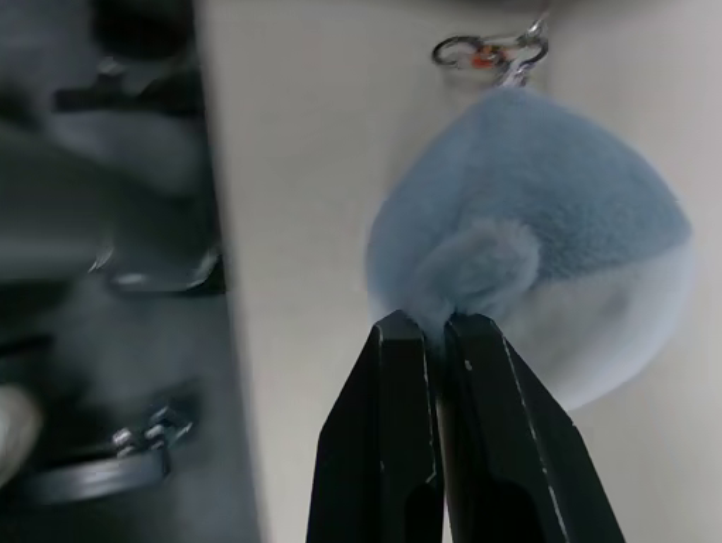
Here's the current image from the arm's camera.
Input: I'd like to know which is nearer the camera: the spot at (530, 379) or the spot at (140, 125).
[1] the spot at (530, 379)
[2] the spot at (140, 125)
Output: 1
Input: Depth estimate for the spot at (91, 71), please.
[1] 1295 millimeters
[2] 856 millimeters
[3] 1961 millimeters
Output: 2
Input: Checking: how far is the spot at (407, 375) from my camera right now?
[1] 75 millimeters
[2] 148 millimeters
Output: 1
Input: Tell me the distance between the camera and the spot at (84, 132).
[1] 1214 millimeters
[2] 856 millimeters
[3] 1721 millimeters
[4] 2441 millimeters
Output: 2
Input: Camera distance of the spot at (78, 344)?
[1] 422 millimeters
[2] 1655 millimeters
[3] 835 millimeters
Output: 3
Input: Along the viewing direction, how far away is the spot at (205, 451)?
[1] 548 millimeters
[2] 864 millimeters
[3] 1362 millimeters
Output: 2
